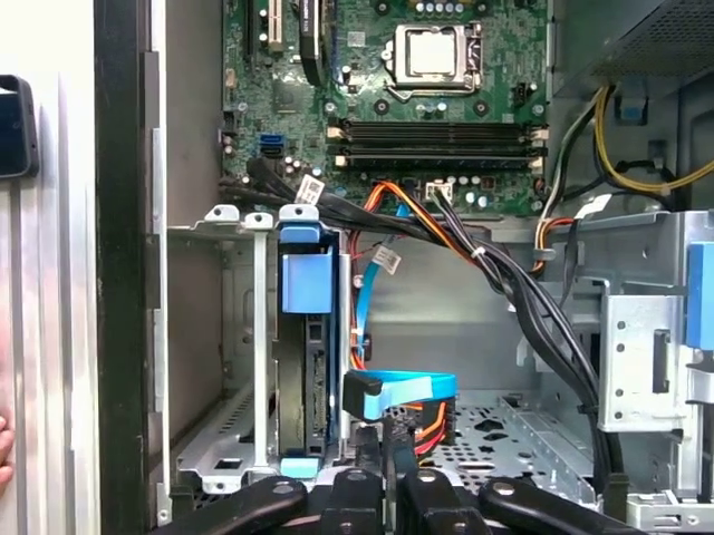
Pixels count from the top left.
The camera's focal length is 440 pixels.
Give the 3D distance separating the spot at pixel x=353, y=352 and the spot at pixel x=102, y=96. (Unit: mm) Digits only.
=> 179
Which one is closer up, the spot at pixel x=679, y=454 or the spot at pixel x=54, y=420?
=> spot at pixel x=679, y=454
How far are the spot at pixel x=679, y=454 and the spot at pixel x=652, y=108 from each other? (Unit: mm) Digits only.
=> 270
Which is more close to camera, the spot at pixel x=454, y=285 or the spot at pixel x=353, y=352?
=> spot at pixel x=353, y=352
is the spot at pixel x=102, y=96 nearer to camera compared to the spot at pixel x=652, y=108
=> yes
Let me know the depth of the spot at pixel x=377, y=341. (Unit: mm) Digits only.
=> 356
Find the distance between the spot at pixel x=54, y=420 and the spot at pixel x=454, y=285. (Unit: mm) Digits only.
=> 348
